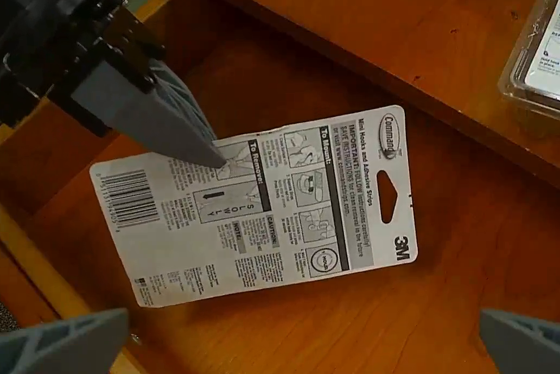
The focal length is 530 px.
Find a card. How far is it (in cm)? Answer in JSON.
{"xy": [257, 214], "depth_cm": 29.3}
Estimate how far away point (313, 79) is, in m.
0.432
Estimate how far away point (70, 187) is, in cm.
41.5
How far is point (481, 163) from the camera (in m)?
0.374
